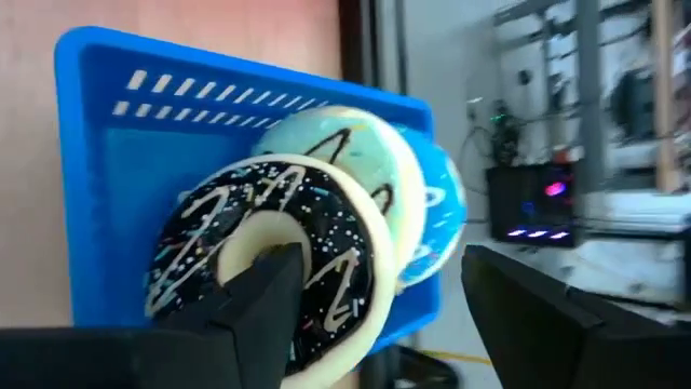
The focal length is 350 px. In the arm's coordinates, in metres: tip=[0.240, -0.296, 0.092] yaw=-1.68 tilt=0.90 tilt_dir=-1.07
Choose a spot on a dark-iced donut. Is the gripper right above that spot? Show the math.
Dark-iced donut: at (323, 243)
Going straight down, the gripper lands at: (380, 256)
Offset right in the image ≈ -0.016 m
Offset up in the image ≈ 0.004 m
Image right, in the arm's axes = (cos(yaw), sin(yaw)) = (cos(-1.68), sin(-1.68)) = (-0.109, -0.994)
Image up, in the arm's axes = (-sin(yaw), cos(yaw)) = (0.994, -0.109)
Move = offset right × image right + offset up × image up = -0.016 × (-0.109, -0.994) + 0.004 × (0.994, -0.109) = (0.006, 0.015) m
Goal = tip + move = (0.240, -0.296) + (0.006, 0.015) = (0.246, -0.281) m
Distance to move = √(0.006² + 0.015²) = 0.016 m
Lined up (within 0.02 m)? 0.016 < 0.02, so yes
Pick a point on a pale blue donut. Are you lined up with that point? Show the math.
Pale blue donut: at (384, 162)
Going straight down, the gripper lands at: (380, 256)
Offset right in the image ≈ 0.014 m
Offset up in the image ≈ 0.033 m
Image right, in the arm's axes = (cos(yaw), sin(yaw)) = (cos(-1.68), sin(-1.68)) = (-0.109, -0.994)
Image up, in the arm's axes = (-sin(yaw), cos(yaw)) = (0.994, -0.109)
Move = offset right × image right + offset up × image up = 0.014 × (-0.109, -0.994) + 0.033 × (0.994, -0.109) = (0.031, -0.018) m
Goal = tip + move = (0.240, -0.296) + (0.031, -0.018) = (0.271, -0.314) m
Distance to move = √(0.031² + (-0.018)²) = 0.036 m
Lined up (within 0.02 m)? 0.036 ≥ 0.02, so no
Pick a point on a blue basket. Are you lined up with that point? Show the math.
Blue basket: at (108, 162)
Going straight down, the gripper lands at: (380, 256)
Offset right in the image ≈ -0.056 m
Offset up in the image ≈ 0.034 m
Image right, in the arm's axes = (cos(yaw), sin(yaw)) = (cos(-1.68), sin(-1.68)) = (-0.109, -0.994)
Image up, in the arm's axes = (-sin(yaw), cos(yaw)) = (0.994, -0.109)
Move = offset right × image right + offset up × image up = -0.056 × (-0.109, -0.994) + 0.034 × (0.994, -0.109) = (0.040, 0.052) m
Goal = tip + move = (0.240, -0.296) + (0.040, 0.052) = (0.280, -0.244) m
Distance to move = √(0.040² + 0.052²) = 0.066 m
Lined up (within 0.02 m)? 0.066 ≥ 0.02, so no
